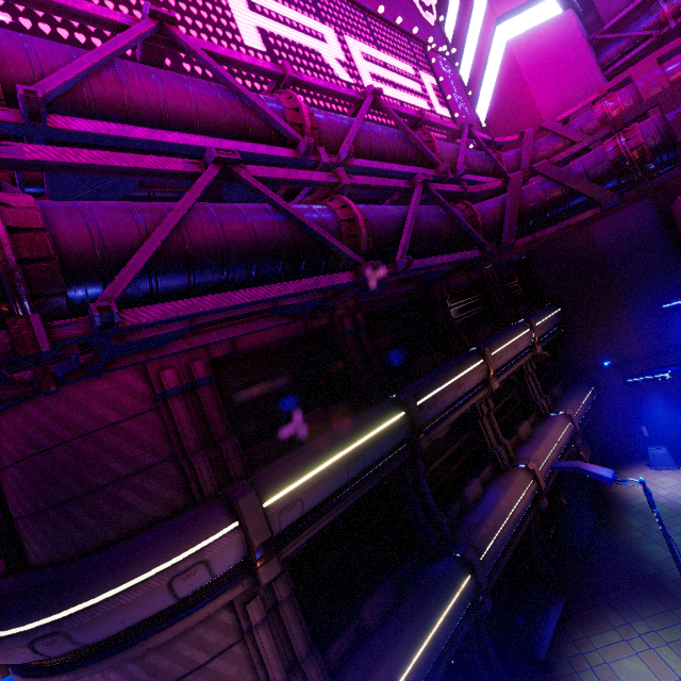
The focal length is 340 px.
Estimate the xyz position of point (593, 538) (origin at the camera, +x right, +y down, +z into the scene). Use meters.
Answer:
(10.61, 8.33, 14.29)

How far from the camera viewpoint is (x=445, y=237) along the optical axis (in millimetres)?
8867

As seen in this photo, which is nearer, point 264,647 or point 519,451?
point 264,647

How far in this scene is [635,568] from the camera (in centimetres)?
1226

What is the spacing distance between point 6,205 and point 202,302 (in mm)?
2017

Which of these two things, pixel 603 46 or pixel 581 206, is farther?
pixel 603 46

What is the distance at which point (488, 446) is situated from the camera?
42.6ft

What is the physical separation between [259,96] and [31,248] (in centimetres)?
513

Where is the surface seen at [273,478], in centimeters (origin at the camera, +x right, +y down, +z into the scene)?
(-133, 275, 680)

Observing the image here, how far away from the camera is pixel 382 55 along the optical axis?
42.2ft

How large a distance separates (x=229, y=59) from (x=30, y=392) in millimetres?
6351

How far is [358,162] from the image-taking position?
24.8 feet

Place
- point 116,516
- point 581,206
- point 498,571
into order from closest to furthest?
point 116,516
point 498,571
point 581,206

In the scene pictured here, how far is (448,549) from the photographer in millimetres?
9727

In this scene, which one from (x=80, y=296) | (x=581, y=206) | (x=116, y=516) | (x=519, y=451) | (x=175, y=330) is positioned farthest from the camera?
(x=519, y=451)

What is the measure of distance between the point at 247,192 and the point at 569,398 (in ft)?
59.6

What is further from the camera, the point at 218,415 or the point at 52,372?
the point at 218,415

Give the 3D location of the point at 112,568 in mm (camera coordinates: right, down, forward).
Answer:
(-3608, 3608, 5383)

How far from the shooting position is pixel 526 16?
1822 cm

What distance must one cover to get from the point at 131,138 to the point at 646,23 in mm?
24026

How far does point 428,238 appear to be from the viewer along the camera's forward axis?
833cm

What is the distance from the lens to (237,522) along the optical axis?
20.1 ft

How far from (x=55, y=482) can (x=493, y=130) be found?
24076mm
